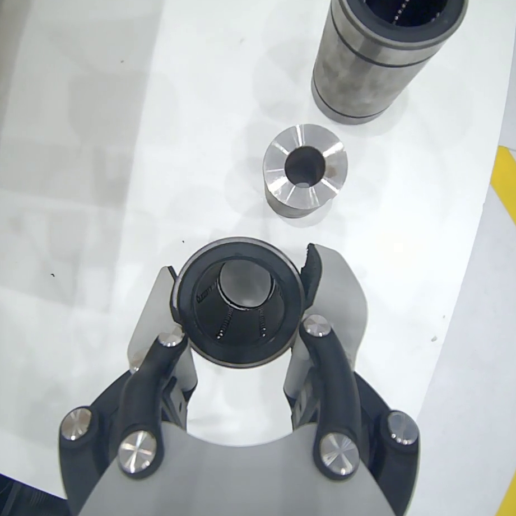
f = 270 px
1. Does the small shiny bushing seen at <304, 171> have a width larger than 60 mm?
nope
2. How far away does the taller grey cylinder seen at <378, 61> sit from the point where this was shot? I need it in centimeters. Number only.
10.3
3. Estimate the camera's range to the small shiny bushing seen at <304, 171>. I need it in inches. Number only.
4.8
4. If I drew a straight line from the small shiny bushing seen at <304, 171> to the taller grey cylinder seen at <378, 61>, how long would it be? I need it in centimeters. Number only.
5.2
